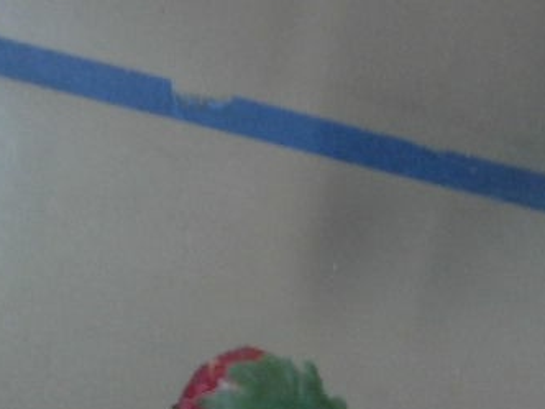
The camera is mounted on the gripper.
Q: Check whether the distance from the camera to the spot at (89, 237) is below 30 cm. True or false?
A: true
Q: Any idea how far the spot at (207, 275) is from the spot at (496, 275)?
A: roughly 8.1 cm
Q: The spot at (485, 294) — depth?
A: roughly 22.4 cm
